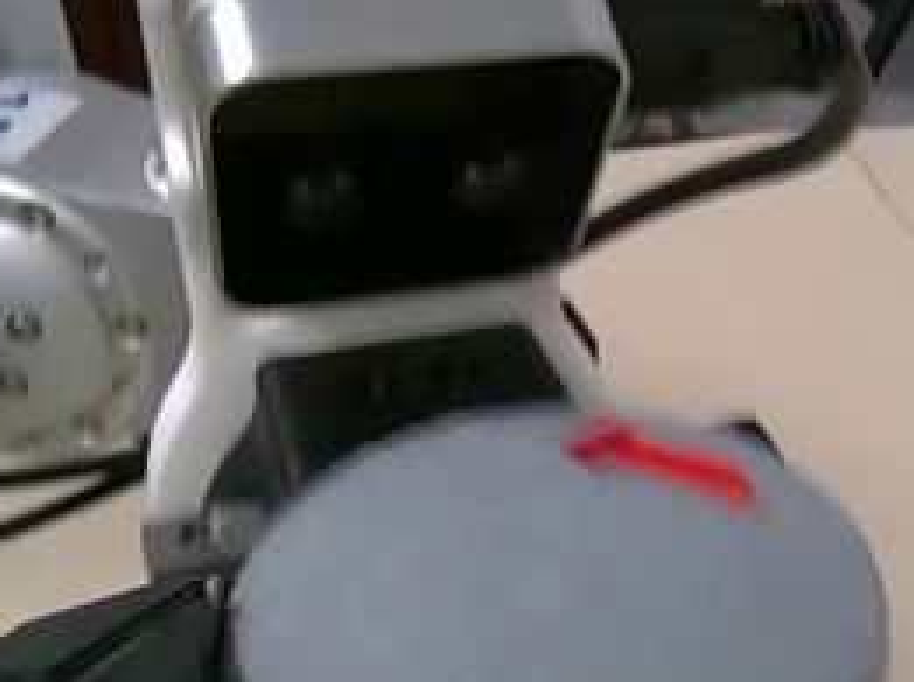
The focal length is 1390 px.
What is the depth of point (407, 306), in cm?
16.0
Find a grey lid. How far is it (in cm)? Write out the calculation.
Position in the image: (520, 655)
Edges: (235, 635), (883, 649)
Size in the image = √((883 - 235)² + (649 - 635)²) = 648 px
Physical size ≈ 4.5 cm
Depth = focal length × physical size / size in the image = 1390 × 4.5 / 648 = 9.7 cm
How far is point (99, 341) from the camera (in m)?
0.232
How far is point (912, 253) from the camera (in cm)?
55.4
